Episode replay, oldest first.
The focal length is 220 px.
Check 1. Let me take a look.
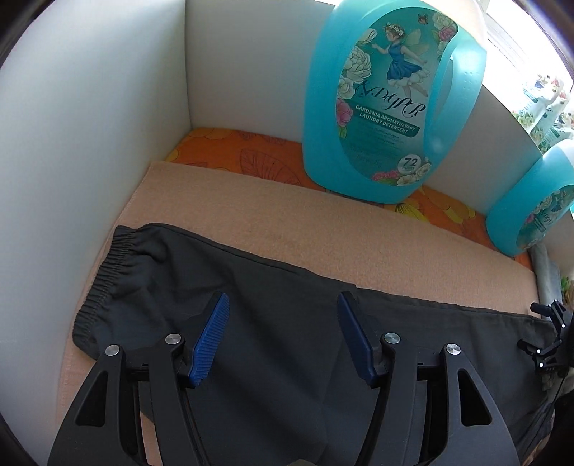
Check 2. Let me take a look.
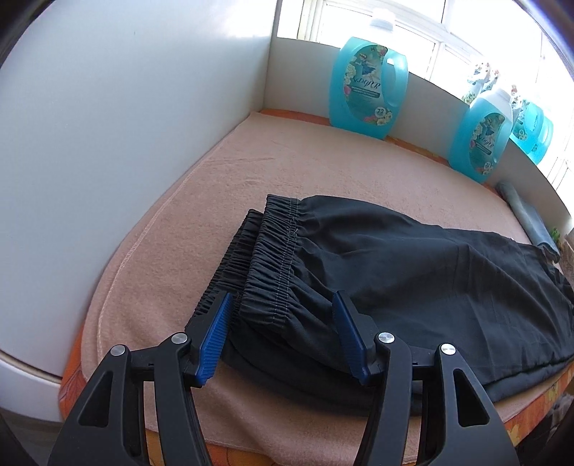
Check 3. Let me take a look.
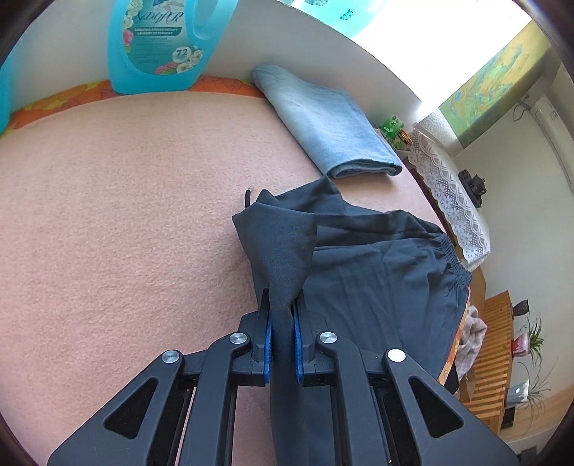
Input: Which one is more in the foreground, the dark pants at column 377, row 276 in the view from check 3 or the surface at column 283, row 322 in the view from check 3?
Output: surface at column 283, row 322 in the view from check 3
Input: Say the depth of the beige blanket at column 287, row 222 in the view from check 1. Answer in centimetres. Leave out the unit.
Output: 19.3
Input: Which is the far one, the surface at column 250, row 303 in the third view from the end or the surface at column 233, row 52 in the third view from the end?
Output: surface at column 233, row 52 in the third view from the end
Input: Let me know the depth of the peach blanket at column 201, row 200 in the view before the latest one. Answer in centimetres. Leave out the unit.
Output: 21.3
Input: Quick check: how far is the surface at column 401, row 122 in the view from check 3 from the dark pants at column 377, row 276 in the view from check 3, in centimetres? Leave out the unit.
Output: 66.0
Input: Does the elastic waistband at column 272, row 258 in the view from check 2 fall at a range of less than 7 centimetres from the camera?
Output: No.
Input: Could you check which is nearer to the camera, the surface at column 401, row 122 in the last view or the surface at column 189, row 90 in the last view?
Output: surface at column 189, row 90 in the last view
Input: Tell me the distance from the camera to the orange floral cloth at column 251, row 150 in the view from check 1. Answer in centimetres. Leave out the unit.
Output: 24.4
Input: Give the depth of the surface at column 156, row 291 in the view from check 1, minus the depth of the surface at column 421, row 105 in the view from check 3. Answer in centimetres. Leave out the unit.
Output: -50.8
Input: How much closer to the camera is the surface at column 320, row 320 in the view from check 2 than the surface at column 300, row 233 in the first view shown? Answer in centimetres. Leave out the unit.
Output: 7.7
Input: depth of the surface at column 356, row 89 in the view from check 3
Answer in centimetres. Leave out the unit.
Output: 47.9
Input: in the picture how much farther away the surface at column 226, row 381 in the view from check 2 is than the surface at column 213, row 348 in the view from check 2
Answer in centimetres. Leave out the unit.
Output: 3.0
